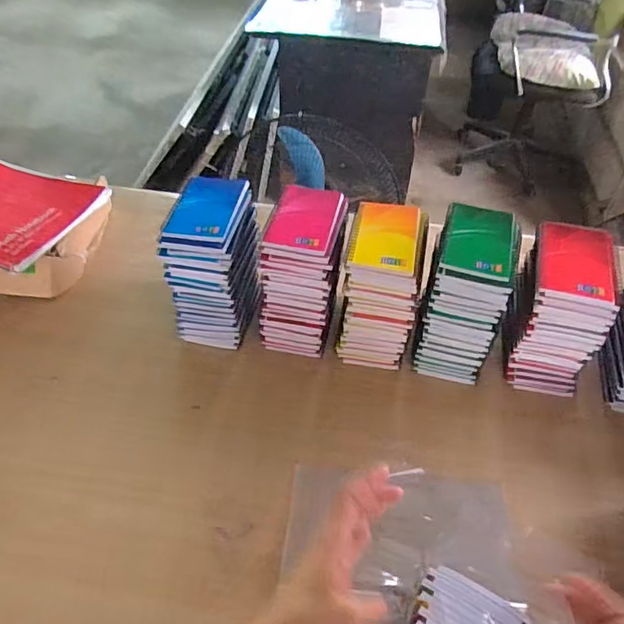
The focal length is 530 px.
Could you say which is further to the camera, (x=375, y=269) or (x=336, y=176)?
(x=336, y=176)

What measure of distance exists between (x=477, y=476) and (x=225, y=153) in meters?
2.268

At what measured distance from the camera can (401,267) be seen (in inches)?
25.41

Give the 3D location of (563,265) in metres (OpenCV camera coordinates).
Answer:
(0.300, -0.055, 0.630)

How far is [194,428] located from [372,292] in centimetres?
29.8

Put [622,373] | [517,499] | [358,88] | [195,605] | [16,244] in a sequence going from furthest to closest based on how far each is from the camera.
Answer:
[358,88]
[16,244]
[622,373]
[517,499]
[195,605]

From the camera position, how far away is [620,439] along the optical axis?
696 mm

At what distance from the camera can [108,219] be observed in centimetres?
102.6

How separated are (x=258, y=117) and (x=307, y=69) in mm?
445

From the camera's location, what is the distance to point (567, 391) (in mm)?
741

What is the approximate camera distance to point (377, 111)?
2.195m

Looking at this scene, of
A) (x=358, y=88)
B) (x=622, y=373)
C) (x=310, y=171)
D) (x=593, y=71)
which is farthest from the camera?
(x=593, y=71)

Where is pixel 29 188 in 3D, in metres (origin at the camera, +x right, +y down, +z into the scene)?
(-0.515, -0.226, 0.961)

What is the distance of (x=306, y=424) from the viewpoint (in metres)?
0.726

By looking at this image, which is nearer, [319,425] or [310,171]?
[319,425]

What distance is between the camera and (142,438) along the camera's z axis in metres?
0.680

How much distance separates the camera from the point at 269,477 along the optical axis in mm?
667

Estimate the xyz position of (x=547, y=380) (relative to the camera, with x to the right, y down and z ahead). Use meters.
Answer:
(0.333, 0.097, 0.744)

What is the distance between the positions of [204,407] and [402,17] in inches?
87.37

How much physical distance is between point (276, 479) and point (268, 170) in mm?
2284

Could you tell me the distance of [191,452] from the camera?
2.238 feet

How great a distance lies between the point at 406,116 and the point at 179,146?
3.745 ft

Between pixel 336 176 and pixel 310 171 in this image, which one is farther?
pixel 336 176
